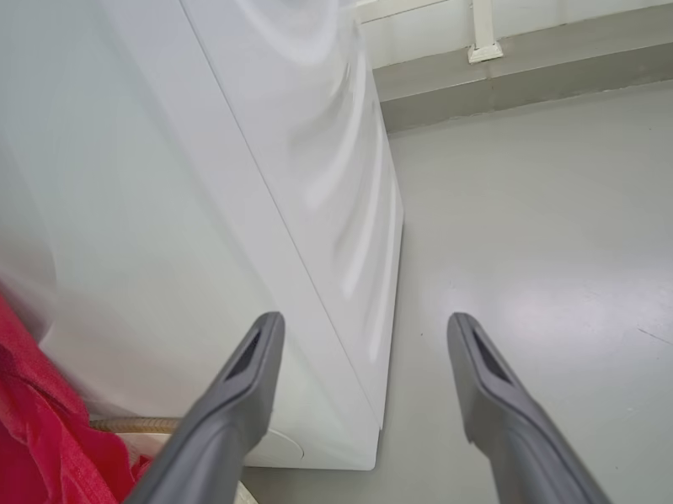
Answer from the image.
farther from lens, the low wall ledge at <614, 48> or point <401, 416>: The low wall ledge at <614, 48>.
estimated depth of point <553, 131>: 0.831 metres.
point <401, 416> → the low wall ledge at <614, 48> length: 0.885 metres.
